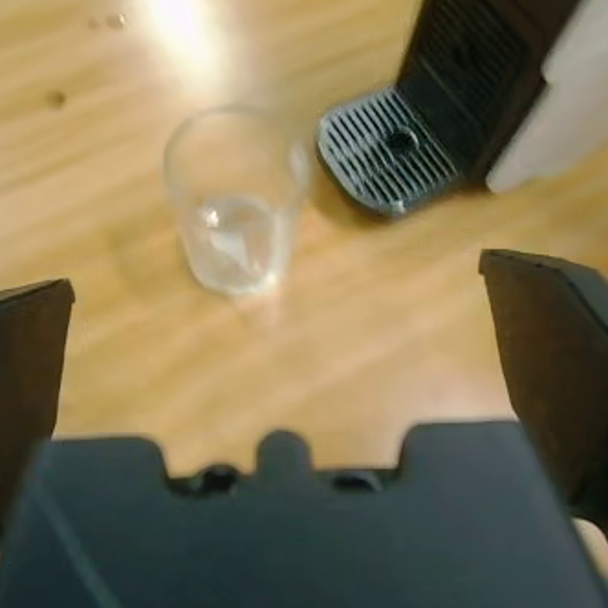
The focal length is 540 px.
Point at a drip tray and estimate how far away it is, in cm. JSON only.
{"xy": [376, 147], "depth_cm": 34.5}
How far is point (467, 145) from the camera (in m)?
0.329
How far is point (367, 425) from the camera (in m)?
0.307
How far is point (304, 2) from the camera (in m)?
0.421
